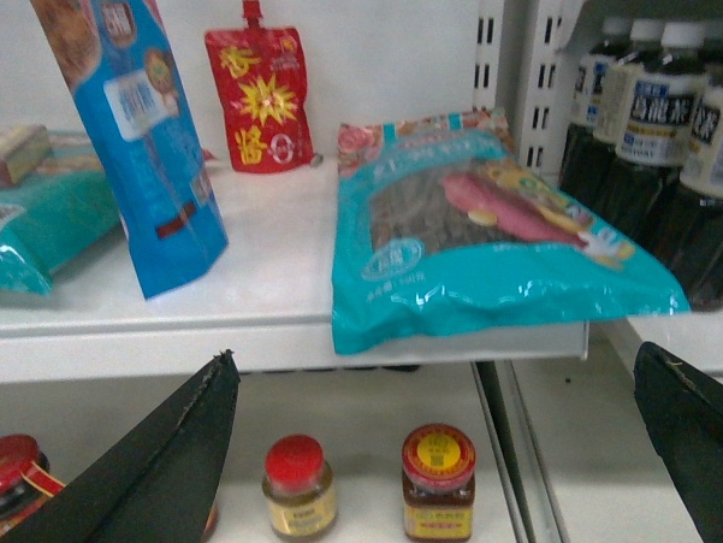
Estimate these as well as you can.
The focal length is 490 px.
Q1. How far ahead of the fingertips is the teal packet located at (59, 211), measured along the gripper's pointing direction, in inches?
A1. 9.5 inches

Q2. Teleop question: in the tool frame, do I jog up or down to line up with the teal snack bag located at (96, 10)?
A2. up

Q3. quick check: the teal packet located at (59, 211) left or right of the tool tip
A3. left

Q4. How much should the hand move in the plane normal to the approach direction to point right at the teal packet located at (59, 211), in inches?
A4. left 9.5 inches and down 2.8 inches

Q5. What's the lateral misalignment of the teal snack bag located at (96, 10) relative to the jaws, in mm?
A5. left 167 millimetres

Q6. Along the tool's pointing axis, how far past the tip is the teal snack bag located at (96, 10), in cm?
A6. 22.4 centimetres

